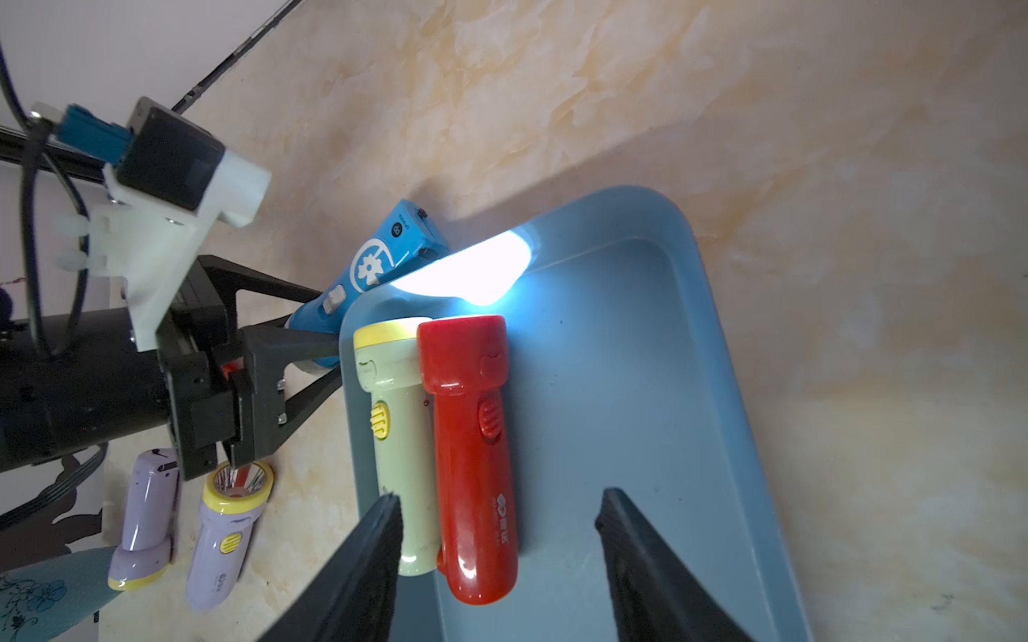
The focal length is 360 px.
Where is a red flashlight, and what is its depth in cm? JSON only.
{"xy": [462, 346], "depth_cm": 16.9}
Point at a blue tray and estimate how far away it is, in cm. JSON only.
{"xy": [622, 399], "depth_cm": 17.1}
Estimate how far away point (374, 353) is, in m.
0.189
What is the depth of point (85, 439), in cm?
16.7
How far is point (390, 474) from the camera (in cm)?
18.8
